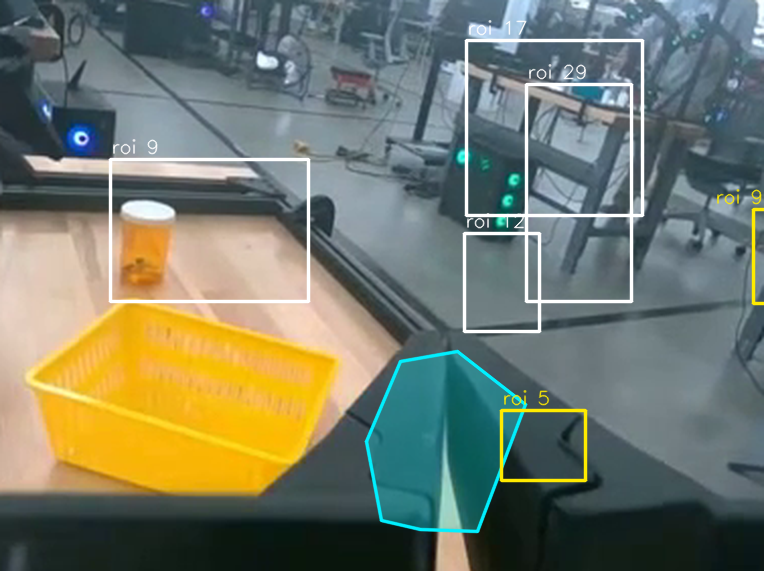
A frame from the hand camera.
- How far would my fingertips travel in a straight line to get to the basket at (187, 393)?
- 36.3 centimeters.
